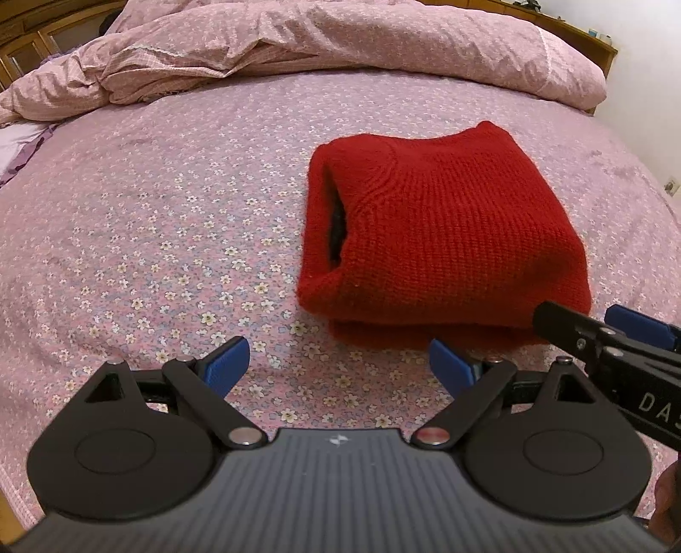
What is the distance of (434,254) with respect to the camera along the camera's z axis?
0.169 m

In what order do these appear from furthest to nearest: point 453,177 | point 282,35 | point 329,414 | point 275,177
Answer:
point 282,35 > point 275,177 > point 453,177 > point 329,414

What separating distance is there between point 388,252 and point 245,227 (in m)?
0.173

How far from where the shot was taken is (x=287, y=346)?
0.721ft

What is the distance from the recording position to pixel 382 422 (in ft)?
0.624

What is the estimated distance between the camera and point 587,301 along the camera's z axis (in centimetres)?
17.3

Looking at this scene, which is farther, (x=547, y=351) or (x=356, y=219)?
(x=547, y=351)

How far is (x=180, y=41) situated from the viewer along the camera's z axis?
19.44 inches

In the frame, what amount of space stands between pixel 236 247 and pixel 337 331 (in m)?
0.124

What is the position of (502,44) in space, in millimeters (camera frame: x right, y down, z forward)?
(404, -556, 570)

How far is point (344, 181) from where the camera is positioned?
204 millimetres

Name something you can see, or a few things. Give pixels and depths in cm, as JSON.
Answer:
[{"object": "floral bedsheet", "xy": [149, 220], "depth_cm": 29.1}, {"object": "red knit sweater", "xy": [446, 237], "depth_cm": 17.4}]

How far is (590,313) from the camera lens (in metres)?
0.239

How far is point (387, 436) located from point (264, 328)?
17.9 centimetres

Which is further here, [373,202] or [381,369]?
[381,369]

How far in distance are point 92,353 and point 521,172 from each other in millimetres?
381

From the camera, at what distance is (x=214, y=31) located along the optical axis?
1.686 ft

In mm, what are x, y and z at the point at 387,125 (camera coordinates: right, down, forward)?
(71, -214, 444)
